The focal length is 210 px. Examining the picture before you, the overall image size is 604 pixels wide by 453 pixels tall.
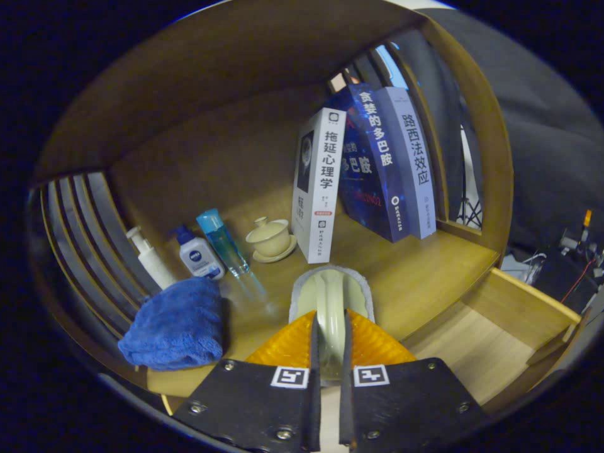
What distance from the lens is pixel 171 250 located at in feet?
1.25

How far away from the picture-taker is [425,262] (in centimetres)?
22.2

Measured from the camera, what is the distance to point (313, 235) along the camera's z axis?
28.4cm

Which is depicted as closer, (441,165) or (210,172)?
(441,165)

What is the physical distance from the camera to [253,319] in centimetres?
23.5

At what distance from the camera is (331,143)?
0.25 metres

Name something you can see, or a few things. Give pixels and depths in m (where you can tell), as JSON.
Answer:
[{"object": "white pump bottle", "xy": [148, 258]}, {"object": "wooden table", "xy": [416, 283], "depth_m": 0.197}, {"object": "blue cap", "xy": [183, 235], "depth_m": 0.325}, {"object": "open drawer", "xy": [492, 340]}, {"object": "small cream ceramic lidded cup", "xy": [269, 238], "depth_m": 0.322}, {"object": "slim clear-blue bottle", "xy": [226, 245]}]

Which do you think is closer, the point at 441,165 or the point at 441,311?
the point at 441,311

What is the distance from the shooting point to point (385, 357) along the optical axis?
0.07 meters

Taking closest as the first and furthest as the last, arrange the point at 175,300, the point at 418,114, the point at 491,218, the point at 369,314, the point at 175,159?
the point at 369,314 → the point at 491,218 → the point at 418,114 → the point at 175,300 → the point at 175,159

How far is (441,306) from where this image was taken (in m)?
0.15

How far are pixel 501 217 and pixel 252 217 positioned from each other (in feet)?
1.37

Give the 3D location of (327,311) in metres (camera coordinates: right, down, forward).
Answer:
(0.016, 0.066, 0.128)

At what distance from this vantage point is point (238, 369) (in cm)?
6.2

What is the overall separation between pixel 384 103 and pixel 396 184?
0.422ft

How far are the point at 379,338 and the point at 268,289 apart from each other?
0.22m

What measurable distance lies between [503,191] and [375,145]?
0.17 metres

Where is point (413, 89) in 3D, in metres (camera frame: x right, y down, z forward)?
(0.131, -0.208, 0.179)
